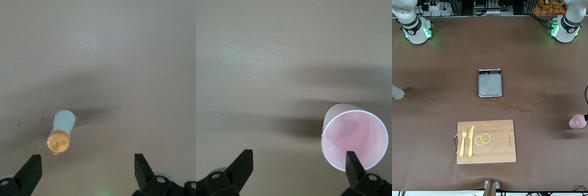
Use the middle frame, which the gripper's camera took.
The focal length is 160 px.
> What's the approach-axis offset to the pink cup at (355,136) from the fingertips? Tell me briefly.
Roughly 3.4 inches ahead of the tips.
> Is it a move to the right to line the TCP up with the pink cup at (355,136)? (yes/no)
yes
